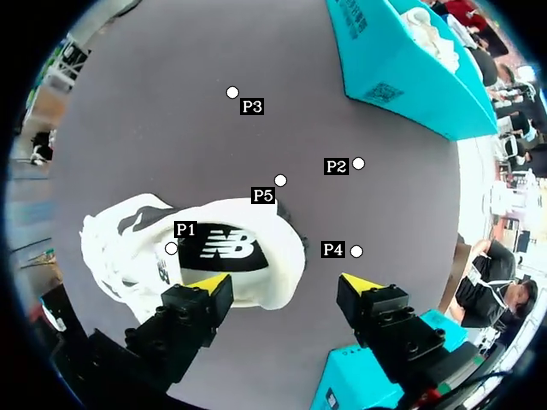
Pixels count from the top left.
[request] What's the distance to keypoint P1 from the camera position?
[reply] 4 inches
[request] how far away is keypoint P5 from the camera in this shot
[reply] 8 inches
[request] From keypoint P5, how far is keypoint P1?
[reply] 5 inches
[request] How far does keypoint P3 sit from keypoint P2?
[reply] 7 inches
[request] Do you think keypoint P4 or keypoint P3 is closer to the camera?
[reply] keypoint P3
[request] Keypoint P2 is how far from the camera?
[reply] 9 inches
